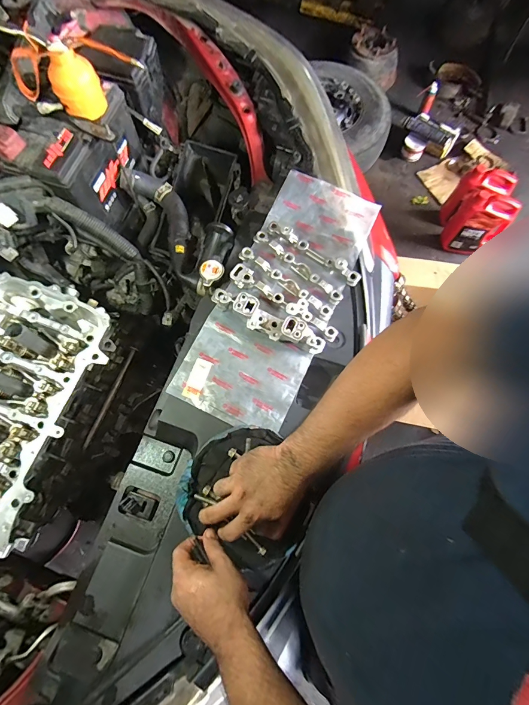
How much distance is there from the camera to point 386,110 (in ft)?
6.202

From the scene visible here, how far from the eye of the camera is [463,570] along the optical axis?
0.757 ft

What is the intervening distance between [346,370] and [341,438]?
0.080 metres

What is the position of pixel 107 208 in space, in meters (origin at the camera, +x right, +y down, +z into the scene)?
(-0.327, -0.300, 0.718)

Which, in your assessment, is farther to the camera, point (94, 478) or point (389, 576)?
point (94, 478)

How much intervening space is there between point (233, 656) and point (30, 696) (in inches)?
12.97

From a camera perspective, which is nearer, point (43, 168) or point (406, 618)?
point (406, 618)

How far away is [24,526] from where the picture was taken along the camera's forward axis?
0.580m

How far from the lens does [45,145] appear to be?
58.7 centimetres

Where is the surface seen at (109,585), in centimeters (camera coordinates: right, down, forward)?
(-21.3, 32.0, 47.5)

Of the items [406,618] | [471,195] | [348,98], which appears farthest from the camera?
[348,98]

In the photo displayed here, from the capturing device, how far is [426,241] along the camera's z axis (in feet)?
5.895

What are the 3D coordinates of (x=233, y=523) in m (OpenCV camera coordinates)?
(-0.039, 0.214, 0.431)

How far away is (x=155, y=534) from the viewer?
50.9cm

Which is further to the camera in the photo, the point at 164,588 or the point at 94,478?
the point at 94,478

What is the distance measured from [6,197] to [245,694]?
0.766 meters

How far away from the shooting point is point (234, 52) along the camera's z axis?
713 millimetres

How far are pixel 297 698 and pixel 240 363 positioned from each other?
0.396 m

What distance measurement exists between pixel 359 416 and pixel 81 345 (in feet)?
1.744

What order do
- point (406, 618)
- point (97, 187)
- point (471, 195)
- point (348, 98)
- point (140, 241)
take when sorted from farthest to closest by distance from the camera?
point (348, 98)
point (471, 195)
point (140, 241)
point (97, 187)
point (406, 618)

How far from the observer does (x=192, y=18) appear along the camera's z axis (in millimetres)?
700

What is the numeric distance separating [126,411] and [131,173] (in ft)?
1.957

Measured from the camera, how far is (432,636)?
9.12 inches
